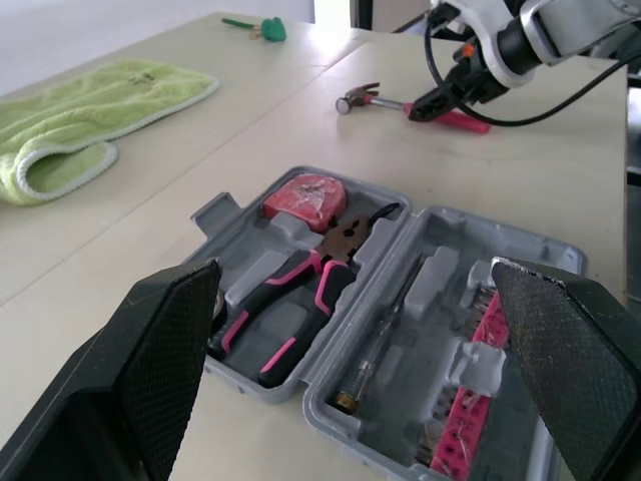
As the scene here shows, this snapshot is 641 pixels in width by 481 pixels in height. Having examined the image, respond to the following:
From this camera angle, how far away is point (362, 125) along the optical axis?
0.461 meters

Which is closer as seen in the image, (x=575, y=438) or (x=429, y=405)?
(x=575, y=438)

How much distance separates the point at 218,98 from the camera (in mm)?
534

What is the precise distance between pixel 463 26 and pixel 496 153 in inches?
4.95

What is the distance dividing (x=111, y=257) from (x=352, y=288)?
0.196m

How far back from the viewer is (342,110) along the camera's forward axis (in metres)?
0.484

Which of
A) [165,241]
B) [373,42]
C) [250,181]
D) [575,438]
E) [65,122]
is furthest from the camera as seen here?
[373,42]

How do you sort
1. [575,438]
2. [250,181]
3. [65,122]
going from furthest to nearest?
1. [65,122]
2. [250,181]
3. [575,438]

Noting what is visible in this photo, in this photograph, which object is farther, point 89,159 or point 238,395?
point 89,159

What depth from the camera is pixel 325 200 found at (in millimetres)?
327

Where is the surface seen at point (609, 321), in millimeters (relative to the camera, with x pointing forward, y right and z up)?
(65, 48, -14)

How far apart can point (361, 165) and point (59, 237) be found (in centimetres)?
27.9

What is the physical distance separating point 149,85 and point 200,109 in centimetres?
9.8

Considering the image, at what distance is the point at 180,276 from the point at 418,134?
0.402 meters

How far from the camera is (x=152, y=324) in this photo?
0.216 ft

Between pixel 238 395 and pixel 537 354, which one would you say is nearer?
pixel 537 354

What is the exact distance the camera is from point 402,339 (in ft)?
0.803

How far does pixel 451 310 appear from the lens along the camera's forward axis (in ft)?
0.847

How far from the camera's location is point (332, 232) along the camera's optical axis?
0.310 metres

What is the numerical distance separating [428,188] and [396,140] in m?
0.091

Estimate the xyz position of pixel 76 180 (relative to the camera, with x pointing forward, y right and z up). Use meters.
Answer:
(0.395, -0.243, 0.053)

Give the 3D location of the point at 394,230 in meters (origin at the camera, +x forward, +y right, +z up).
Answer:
(0.299, 0.055, 0.003)

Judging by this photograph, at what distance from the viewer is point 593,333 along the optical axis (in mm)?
65
